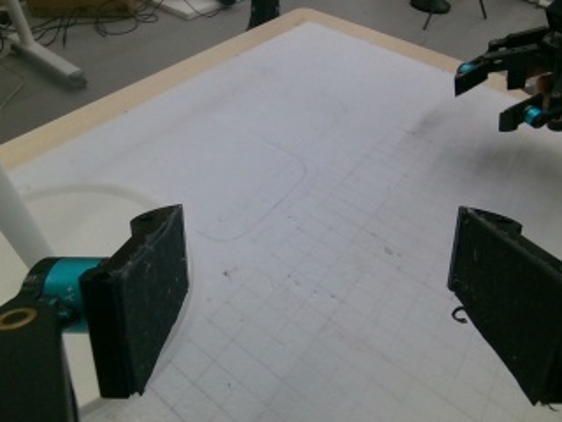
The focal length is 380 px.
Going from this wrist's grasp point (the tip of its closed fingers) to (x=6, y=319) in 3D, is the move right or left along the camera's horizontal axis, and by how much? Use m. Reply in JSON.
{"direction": "left", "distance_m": 0.054}

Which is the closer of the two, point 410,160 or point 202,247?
point 202,247

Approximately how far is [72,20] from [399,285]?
2310 mm

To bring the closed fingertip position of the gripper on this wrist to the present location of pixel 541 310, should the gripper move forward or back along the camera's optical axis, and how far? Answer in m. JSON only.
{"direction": "back", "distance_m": 0.045}

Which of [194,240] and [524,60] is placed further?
[524,60]

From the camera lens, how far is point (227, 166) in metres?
0.400

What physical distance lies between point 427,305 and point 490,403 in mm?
78

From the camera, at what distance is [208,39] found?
6.433 ft

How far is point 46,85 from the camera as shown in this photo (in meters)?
1.573

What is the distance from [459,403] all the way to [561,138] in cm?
40.2

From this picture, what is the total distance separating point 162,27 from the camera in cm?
201.7

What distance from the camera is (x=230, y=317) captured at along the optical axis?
28.7 centimetres

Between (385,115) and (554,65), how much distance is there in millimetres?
182

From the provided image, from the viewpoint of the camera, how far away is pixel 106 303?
65mm

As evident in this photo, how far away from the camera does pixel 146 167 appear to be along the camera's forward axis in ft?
1.276

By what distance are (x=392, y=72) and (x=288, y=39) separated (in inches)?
6.95

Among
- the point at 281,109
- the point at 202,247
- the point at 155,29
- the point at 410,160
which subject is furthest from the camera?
the point at 155,29

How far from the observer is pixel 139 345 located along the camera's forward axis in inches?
2.79

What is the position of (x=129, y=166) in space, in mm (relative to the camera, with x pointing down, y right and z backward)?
(-46, -155, -388)

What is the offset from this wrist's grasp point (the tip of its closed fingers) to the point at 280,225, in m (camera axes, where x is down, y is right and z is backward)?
(0.006, -0.010, -0.237)

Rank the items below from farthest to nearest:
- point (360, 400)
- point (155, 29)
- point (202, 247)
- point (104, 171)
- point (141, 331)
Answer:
point (155, 29) > point (104, 171) > point (202, 247) > point (360, 400) > point (141, 331)

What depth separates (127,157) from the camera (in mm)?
398

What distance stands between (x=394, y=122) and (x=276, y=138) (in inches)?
6.16

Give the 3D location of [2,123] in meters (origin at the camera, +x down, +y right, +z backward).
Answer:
(-0.319, -1.022, -1.386)

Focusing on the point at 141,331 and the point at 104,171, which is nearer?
the point at 141,331

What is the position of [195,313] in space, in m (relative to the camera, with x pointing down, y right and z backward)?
(0.077, -0.064, -0.286)

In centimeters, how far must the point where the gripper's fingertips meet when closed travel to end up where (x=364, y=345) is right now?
19.7
